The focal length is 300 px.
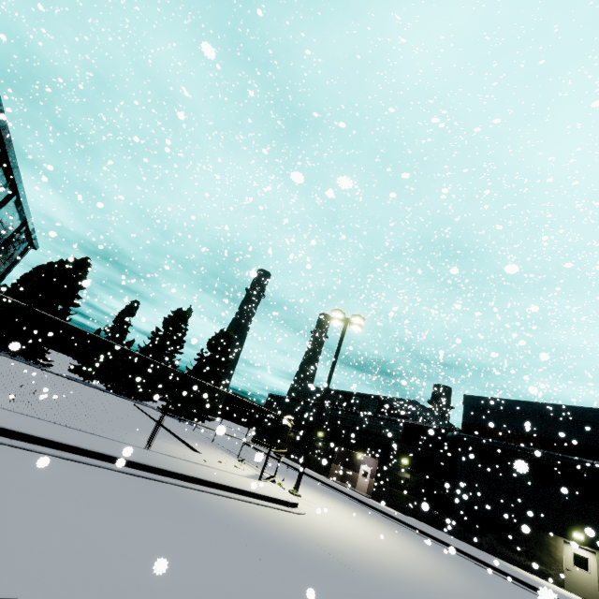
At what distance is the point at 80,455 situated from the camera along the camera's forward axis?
8188 millimetres

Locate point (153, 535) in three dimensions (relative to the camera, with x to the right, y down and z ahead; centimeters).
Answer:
(-268, 436, 552)

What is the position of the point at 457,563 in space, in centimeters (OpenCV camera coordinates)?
(739, 1239, 1403)

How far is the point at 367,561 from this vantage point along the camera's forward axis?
9.04 metres

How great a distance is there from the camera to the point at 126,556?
4.54m

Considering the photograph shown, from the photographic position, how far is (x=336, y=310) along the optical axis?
18344mm

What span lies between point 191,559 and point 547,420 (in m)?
27.1

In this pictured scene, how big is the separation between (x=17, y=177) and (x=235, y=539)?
128 ft

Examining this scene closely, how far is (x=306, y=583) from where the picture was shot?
5984 millimetres

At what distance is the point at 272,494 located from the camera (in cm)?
1174

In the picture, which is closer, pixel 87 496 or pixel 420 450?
pixel 87 496

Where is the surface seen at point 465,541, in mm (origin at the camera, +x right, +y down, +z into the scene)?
(12350, 17986, 22266)

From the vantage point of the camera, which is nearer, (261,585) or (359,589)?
(261,585)

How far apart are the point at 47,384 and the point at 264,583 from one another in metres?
22.6

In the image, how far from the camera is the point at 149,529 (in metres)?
5.68

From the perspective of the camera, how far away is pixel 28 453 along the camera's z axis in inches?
281

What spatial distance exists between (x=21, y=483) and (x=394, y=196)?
31.1ft

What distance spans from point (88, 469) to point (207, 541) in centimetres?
384

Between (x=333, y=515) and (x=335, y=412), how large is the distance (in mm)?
24068

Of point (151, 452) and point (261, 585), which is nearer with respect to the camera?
point (261, 585)

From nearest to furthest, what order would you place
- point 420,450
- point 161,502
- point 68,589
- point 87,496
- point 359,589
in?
point 68,589 < point 87,496 < point 359,589 < point 161,502 < point 420,450

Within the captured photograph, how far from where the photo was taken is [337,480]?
112 ft

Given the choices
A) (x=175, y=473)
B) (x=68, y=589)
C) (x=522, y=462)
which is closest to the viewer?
(x=68, y=589)
